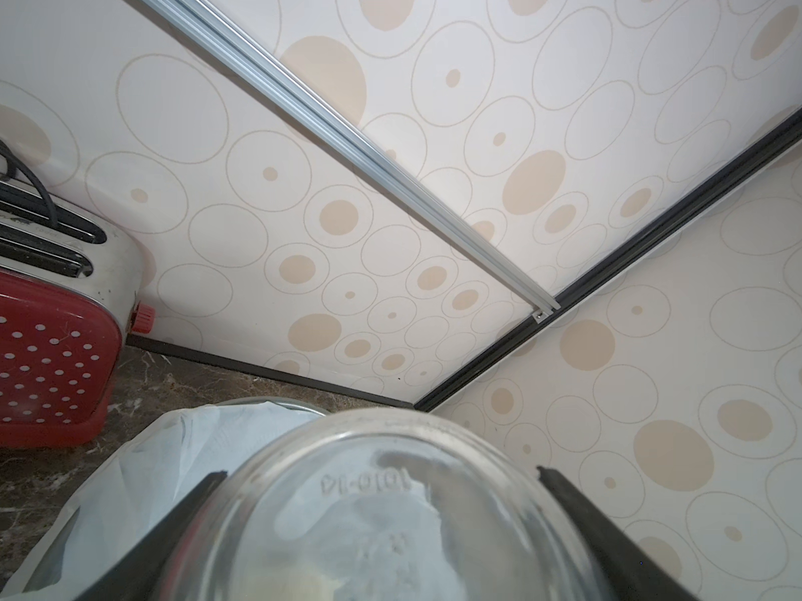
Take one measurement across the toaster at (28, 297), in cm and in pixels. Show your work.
Real span: about 25.6 cm
Edges: (28, 184), (28, 446)
Apparent span = 446 - 184 = 262 px
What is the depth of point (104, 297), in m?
0.33
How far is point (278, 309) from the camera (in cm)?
59.8
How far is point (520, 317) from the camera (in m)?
0.80
